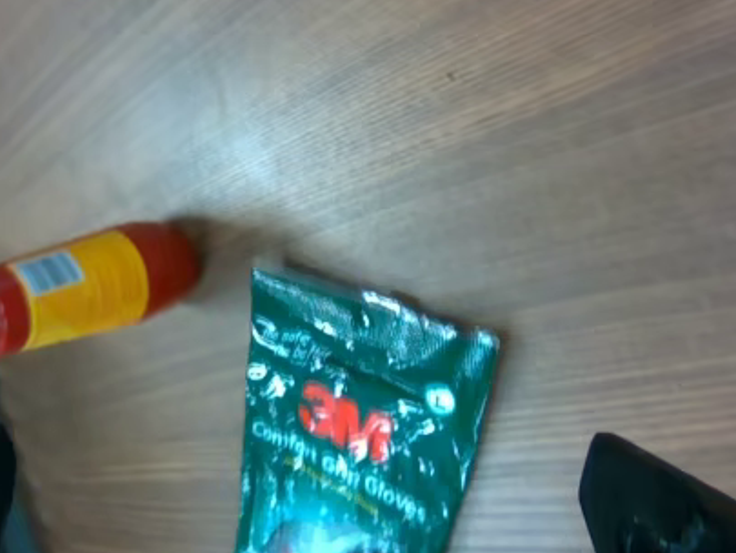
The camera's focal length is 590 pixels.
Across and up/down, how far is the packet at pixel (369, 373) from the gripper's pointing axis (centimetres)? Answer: right 3.6 centimetres, down 11.9 centimetres
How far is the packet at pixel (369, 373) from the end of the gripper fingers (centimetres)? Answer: 22.0 centimetres
